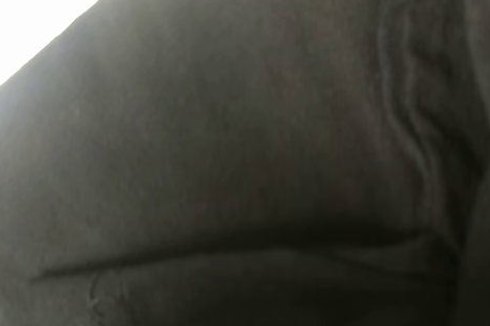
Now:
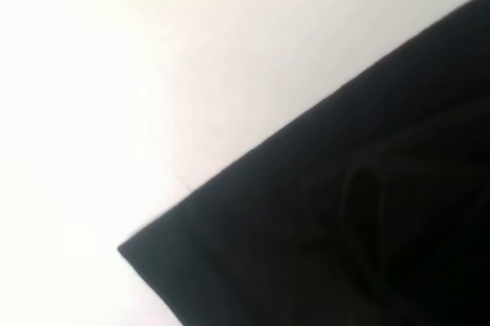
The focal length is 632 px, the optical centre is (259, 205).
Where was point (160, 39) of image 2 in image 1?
out of view
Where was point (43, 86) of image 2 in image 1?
out of view
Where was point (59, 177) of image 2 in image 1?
out of view
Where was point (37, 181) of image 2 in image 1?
out of view
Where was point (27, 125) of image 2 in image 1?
out of view
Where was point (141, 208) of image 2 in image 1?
out of view
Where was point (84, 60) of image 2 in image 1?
out of view
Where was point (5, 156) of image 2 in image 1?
out of view
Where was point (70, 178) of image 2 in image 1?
out of view
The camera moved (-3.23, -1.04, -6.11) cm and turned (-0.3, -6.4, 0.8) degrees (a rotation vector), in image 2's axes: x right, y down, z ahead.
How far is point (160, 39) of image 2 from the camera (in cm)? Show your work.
Same point in image 1: out of view, so can't triangulate
Depth by eye ≈ 16.3 cm
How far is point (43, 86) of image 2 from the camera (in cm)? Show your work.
Same point in image 1: out of view, so can't triangulate
Depth by eye ≈ 16.9 cm
